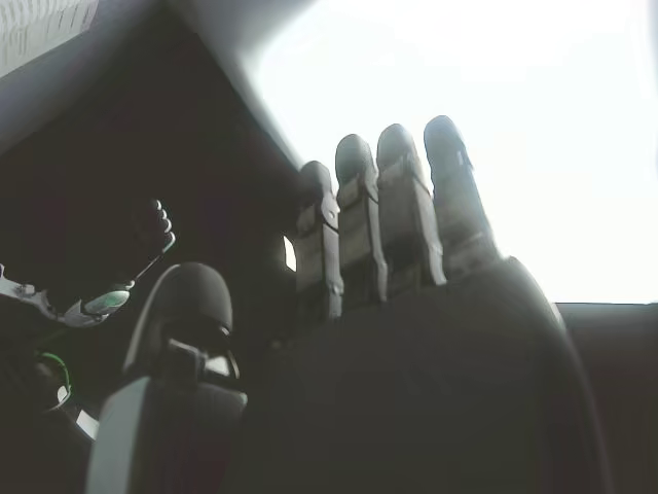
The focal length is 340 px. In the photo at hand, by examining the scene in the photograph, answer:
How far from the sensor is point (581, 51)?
1.156ft

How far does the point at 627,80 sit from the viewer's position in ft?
1.187

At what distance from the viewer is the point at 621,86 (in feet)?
1.203

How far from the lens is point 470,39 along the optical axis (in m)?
0.372

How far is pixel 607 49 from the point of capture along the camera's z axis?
34.7 centimetres
